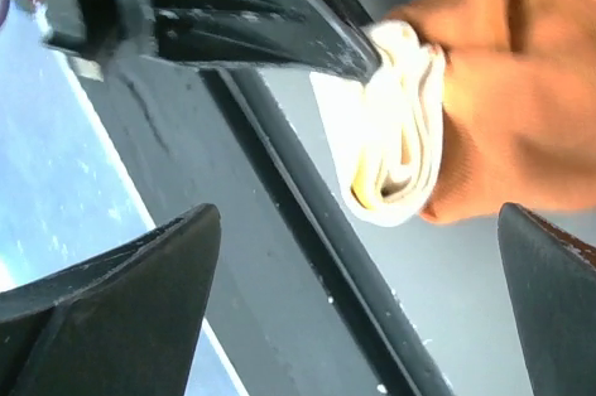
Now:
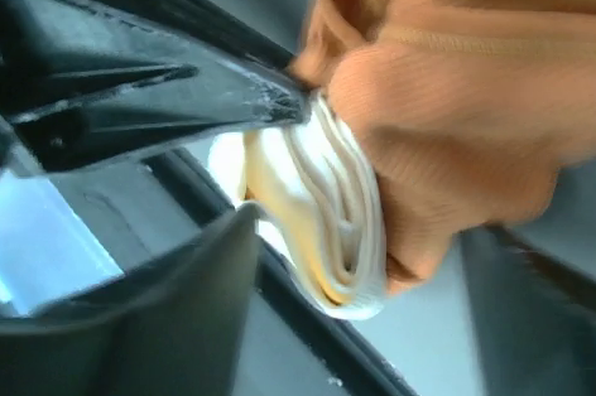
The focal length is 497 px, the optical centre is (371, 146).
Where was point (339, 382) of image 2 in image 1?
[330, 300]
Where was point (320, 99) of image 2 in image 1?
[441, 55]
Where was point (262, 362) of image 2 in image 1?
[253, 269]
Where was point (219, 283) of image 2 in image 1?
on the gripper
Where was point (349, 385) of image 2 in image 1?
[338, 304]
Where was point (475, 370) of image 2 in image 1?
[472, 307]
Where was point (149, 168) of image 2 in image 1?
[198, 68]
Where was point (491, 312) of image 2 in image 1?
on the gripper
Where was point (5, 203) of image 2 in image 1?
out of view
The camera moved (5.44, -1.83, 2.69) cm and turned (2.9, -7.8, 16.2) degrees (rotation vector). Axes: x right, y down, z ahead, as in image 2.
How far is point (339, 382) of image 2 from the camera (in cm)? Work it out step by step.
Match in image 1: (330, 300)
Lens distortion: small
With the camera's turn undone = (330, 300) rotated by (-2.9, 7.8, -16.2) degrees = (446, 324)
Disparity in x = 446 - 339 = 107 px
Pixels from centre = 446 - 371 = 75 px
Depth = (focal length * move right - pixels from centre * move ahead) / disparity = (497 * 5.44 - 75 * 2.69) / 107 = (2703.68 - 201.75) / 107 = 2501.93 / 107 = 23.4 cm
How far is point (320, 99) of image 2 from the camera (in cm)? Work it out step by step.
Match in image 1: (441, 55)
Lens distortion: small
With the camera's turn undone = (441, 55) rotated by (-2.9, 7.8, -16.2) degrees = (484, 53)
Disparity in x = 484 - 320 = 164 px
Pixels from centre = 484 - 371 = 113 px
Depth = (focal length * move right - pixels from centre * move ahead) / disparity = (497 * 5.44 - 113 * 2.69) / 164 = (2703.68 - 303.97) / 164 = 2399.71 / 164 = 14.6 cm
